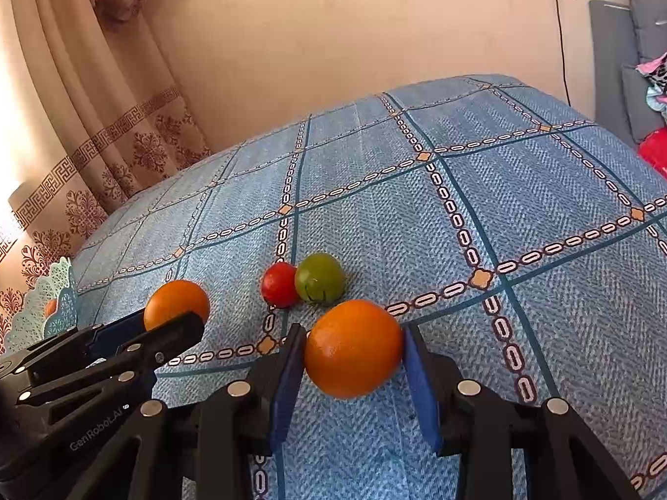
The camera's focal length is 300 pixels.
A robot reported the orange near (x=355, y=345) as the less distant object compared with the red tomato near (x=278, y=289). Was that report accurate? yes
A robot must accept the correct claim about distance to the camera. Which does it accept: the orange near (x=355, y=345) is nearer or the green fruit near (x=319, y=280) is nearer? the orange is nearer
